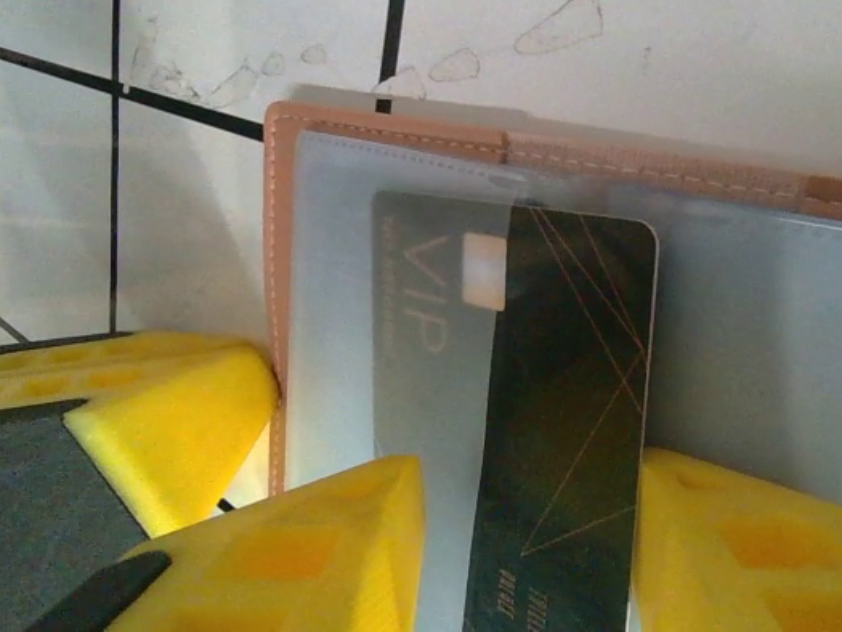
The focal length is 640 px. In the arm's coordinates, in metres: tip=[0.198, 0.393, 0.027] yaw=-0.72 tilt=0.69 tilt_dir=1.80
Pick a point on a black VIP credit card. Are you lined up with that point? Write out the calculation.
Black VIP credit card: pixel (571, 392)
Where the gripper would land if lowered vertically: (522, 487)
Error right in the picture ≈ 0.010 m
Error up in the picture ≈ 0.016 m
Picture right, in the arm's axes = (cos(yaw), sin(yaw)) = (cos(-0.72), sin(-0.72)) = (0.752, -0.659)
Picture up, in the arm's axes = (-sin(yaw), cos(yaw)) = (0.659, 0.752)
Move = error right × picture right + error up × picture up = 0.010 × (0.752, -0.659) + 0.016 × (0.659, 0.752) = (0.018, 0.005) m
Goal = tip + move = (0.198, 0.393) + (0.018, 0.005) = (0.216, 0.398) m
Length of the move = √(0.018² + 0.005²) = 0.019 m
Lined up (within 0.02 m)? 0.019 < 0.02, so yes
